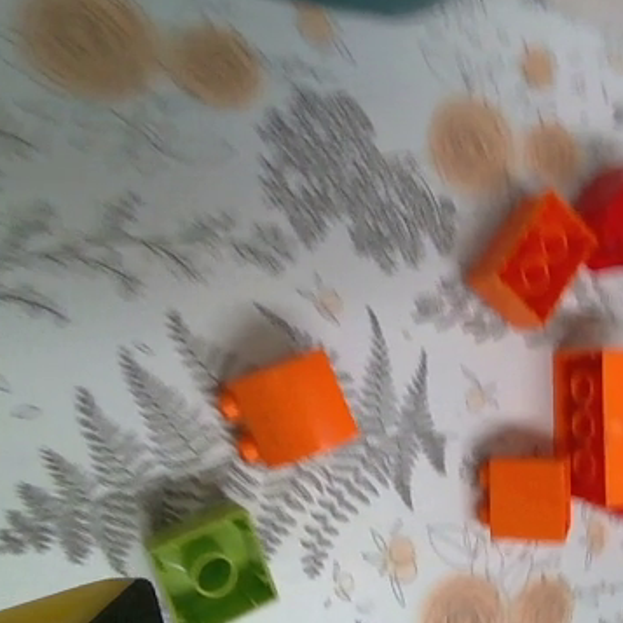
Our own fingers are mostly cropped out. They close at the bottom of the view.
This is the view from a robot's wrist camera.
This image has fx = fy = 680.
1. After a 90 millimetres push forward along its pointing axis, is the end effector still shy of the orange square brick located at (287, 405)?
Yes
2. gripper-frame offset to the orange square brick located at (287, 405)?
Left 0.038 metres, then down 0.036 metres, then forward 0.118 metres
